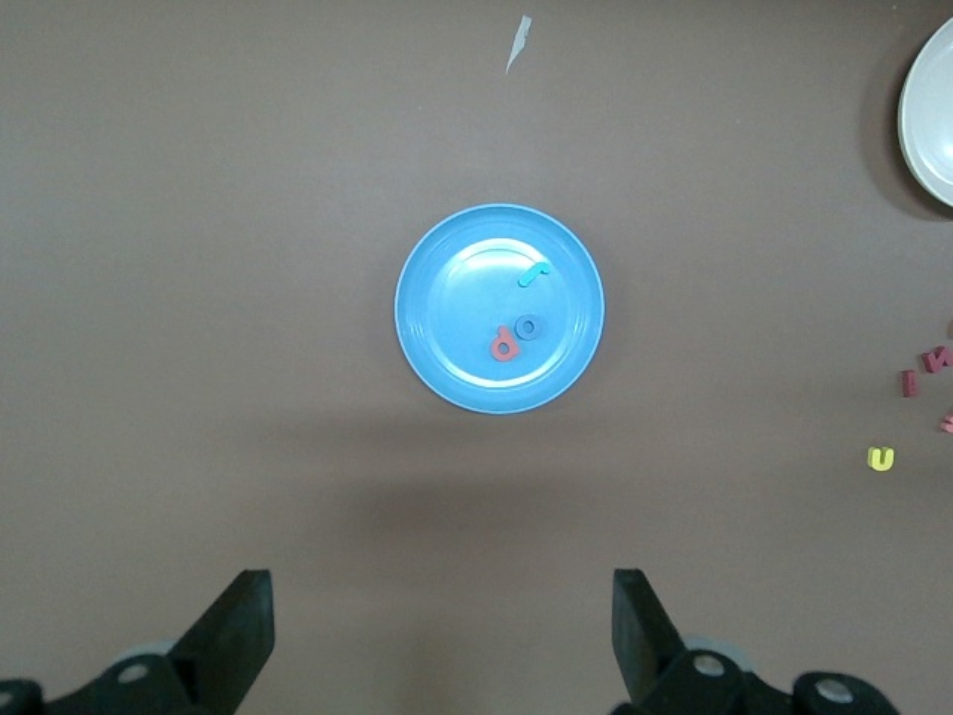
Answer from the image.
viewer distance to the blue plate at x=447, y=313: 56.1 centimeters
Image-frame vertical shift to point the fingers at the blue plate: Up
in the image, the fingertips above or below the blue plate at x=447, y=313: Below
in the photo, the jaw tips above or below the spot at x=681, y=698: Above
